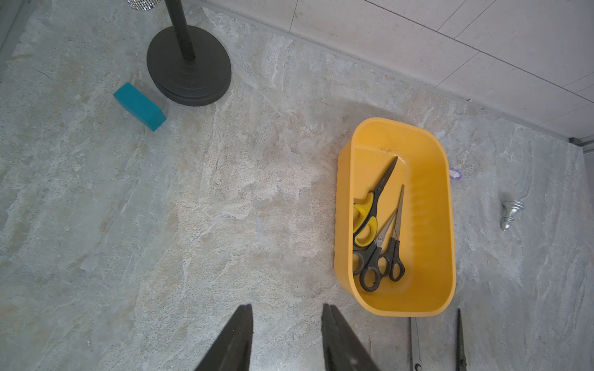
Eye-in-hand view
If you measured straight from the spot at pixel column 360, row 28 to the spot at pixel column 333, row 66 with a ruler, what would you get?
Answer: 7.0cm
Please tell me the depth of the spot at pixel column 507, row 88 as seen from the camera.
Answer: 41.4cm
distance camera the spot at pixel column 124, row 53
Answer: 28.1cm
